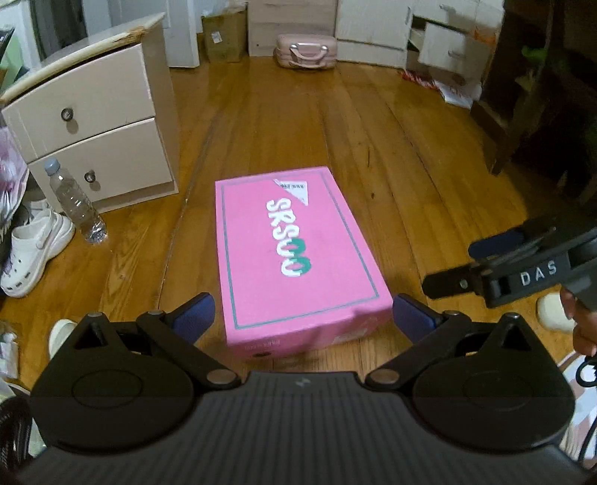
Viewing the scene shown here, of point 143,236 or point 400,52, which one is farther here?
point 400,52

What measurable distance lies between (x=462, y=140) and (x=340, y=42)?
71.9 centimetres

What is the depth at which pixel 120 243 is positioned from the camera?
46.2cm

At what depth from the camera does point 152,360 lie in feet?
0.200

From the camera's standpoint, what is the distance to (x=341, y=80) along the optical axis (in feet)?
3.145

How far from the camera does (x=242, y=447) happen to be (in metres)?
0.039

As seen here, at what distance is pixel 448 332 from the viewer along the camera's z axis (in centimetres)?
7.8

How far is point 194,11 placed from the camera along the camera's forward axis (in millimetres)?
866

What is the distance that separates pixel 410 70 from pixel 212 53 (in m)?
0.937

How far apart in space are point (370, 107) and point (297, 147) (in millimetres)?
355

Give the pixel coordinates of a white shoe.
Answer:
[36, 246]

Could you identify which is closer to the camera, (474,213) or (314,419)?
(314,419)

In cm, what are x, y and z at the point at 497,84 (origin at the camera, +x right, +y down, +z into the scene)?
(73.0, -55.3, 71.7)

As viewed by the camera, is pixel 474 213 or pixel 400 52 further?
pixel 400 52

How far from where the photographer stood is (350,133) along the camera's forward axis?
2.321 feet

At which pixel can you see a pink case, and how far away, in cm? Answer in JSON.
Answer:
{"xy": [304, 52], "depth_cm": 95.1}

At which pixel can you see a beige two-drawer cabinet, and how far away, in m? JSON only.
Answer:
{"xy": [97, 126], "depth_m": 0.356}

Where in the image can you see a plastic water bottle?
(76, 203)

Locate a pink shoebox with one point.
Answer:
[294,254]

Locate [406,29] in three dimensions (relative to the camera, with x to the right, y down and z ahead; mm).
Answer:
(484, -934, 941)

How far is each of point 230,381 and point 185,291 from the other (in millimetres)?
378

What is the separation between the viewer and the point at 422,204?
0.551 meters
